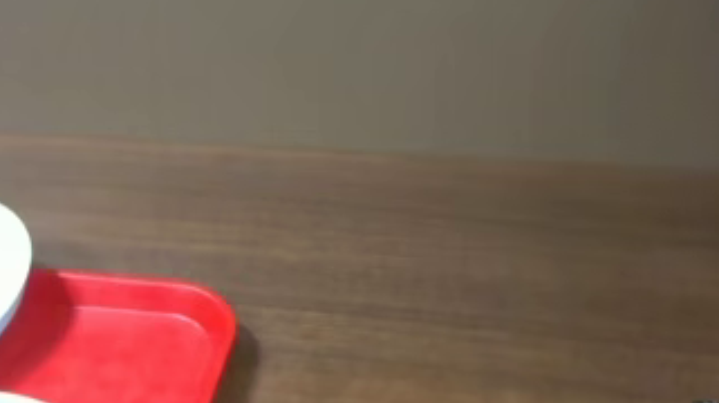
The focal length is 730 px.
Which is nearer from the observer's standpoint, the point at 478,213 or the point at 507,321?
the point at 507,321

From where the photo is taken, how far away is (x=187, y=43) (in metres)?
0.595

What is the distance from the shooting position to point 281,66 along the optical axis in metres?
0.598

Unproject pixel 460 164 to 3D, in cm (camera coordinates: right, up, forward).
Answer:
(8.2, 3.1, 59.8)

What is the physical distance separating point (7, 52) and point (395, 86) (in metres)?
0.337

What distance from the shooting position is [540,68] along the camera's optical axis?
57.9cm

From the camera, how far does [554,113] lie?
0.596 metres

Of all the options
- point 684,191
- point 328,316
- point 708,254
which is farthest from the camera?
point 684,191

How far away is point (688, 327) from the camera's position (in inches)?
16.26

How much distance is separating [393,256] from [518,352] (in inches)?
4.34

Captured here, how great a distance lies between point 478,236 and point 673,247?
0.418 feet

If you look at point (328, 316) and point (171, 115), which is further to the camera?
point (171, 115)

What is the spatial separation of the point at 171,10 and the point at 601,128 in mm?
364

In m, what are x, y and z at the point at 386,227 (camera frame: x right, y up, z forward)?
(0.018, -0.017, 0.506)

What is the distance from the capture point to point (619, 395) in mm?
365

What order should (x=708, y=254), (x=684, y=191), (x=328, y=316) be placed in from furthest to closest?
(x=684, y=191), (x=708, y=254), (x=328, y=316)

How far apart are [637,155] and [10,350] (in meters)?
0.486

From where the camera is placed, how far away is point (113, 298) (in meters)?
0.408

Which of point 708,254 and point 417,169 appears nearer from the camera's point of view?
point 708,254

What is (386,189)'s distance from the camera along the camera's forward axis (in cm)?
55.5

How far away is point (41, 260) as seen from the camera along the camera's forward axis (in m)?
0.456

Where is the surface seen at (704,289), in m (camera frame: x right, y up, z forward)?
(0.206, -0.053, 0.446)

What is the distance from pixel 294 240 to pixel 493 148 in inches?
8.46
